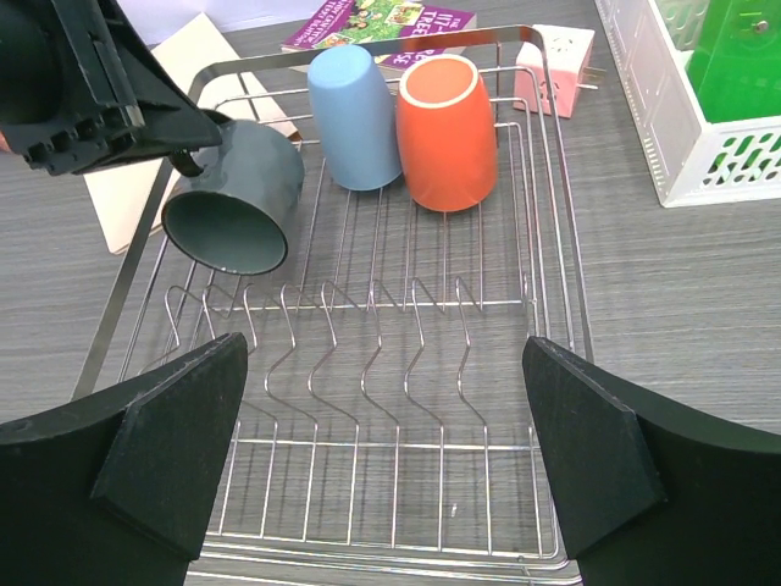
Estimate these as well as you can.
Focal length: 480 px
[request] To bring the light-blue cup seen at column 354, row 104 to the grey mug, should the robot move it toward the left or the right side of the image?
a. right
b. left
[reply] b.
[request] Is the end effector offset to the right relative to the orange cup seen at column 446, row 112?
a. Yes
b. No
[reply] b.
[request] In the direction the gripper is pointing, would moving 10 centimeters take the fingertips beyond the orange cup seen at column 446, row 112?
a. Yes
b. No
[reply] b.
